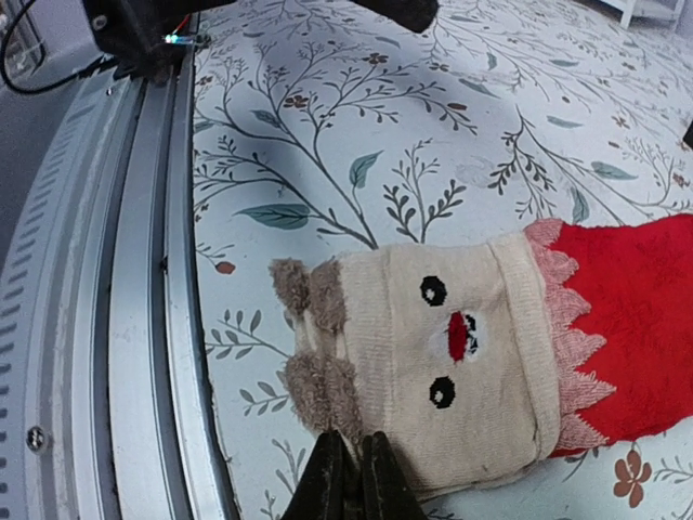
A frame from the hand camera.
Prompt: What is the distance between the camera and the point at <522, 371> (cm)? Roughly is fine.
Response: It's 10 centimeters away.

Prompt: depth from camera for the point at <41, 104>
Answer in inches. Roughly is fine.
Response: Depth: 11 inches.

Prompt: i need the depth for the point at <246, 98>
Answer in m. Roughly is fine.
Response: Maybe 0.22 meters.

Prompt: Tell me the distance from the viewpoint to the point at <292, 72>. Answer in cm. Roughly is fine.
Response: 23 centimeters from the camera.

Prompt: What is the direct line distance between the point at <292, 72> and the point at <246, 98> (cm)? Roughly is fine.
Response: About 4 centimeters.

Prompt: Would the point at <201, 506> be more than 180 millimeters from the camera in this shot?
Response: no

